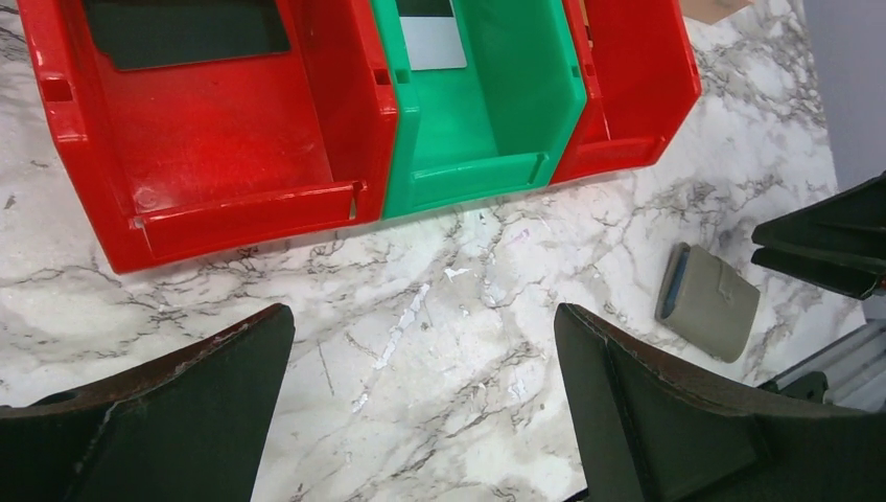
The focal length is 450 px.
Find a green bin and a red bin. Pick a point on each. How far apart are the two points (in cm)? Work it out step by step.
Green bin: at (490, 112), depth ≈ 31.6 cm
Red bin: at (226, 151), depth ≈ 23.3 cm
Difference in the image plane ≈ 15.2 cm
Depth difference = 31.6 - 23.3 = 8.3 cm
Straight-line distance = √(difference in the image plane² + depth difference²) = √(15.2² + 8.3²) = 17.3 cm
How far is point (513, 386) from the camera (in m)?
0.311
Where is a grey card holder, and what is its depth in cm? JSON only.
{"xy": [708, 300], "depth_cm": 39.8}
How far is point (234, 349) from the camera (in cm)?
10.6
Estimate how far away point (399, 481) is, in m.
0.264
